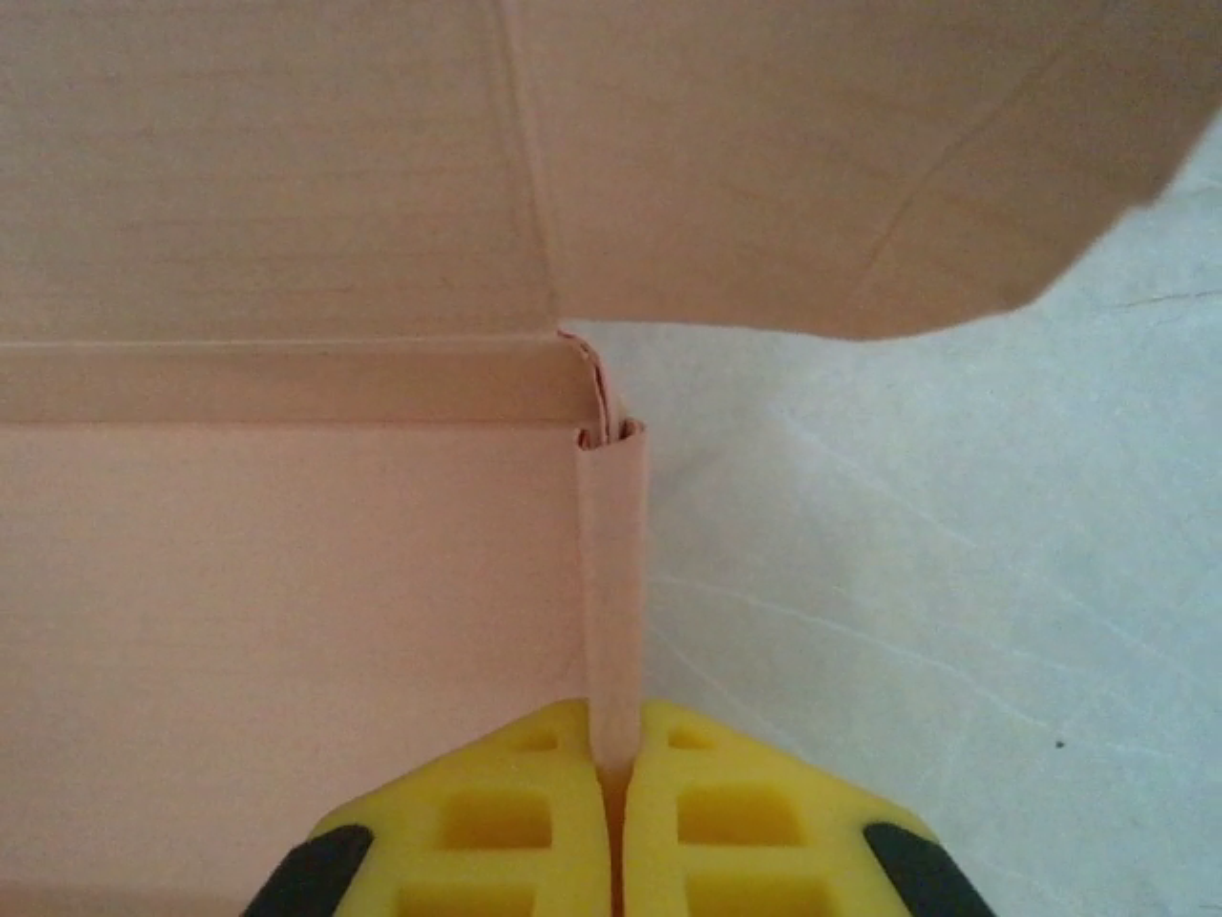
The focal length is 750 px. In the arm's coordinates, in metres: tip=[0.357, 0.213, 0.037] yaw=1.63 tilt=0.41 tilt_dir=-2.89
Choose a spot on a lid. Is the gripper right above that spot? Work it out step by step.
Lid: at (243, 170)
Where the gripper would land: (626, 678)
Error right in the picture ≈ -0.057 m
Error up in the picture ≈ 0.077 m
Picture right, in the arm's axes = (cos(yaw), sin(yaw)) = (cos(1.63), sin(1.63)) = (-0.059, 0.998)
Picture up, in the arm's axes = (-sin(yaw), cos(yaw)) = (-0.998, -0.059)
Move = error right × picture right + error up × picture up = -0.057 × (-0.059, 0.998) + 0.077 × (-0.998, -0.059) = (-0.073, -0.061) m
New position = tip + move = (0.357, 0.213) + (-0.073, -0.061) = (0.284, 0.152) m
Distance to move = √((-0.073)² + (-0.061)²) = 0.095 m
Lined up (within 0.02 m)? 0.095 ≥ 0.02, so no
